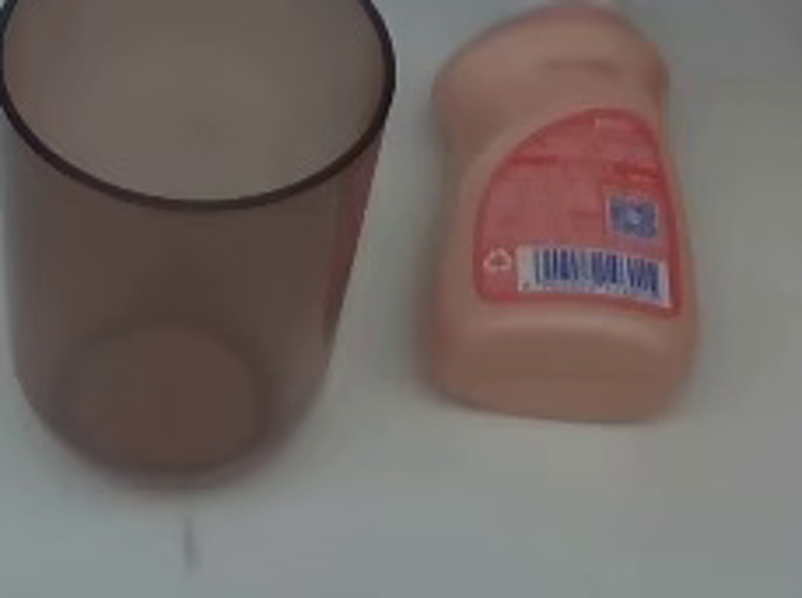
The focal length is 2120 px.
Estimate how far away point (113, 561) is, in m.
0.412
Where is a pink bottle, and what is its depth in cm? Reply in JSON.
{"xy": [562, 319], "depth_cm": 41.4}
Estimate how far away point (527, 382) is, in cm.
42.6
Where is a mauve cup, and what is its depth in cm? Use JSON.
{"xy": [190, 68], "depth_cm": 37.6}
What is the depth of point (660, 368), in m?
0.419
